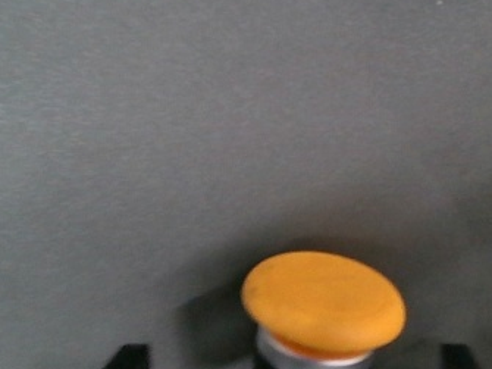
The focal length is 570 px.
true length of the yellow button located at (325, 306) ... 4.0 cm
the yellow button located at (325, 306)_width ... 2.6 cm
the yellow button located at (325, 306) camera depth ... 13.3 cm
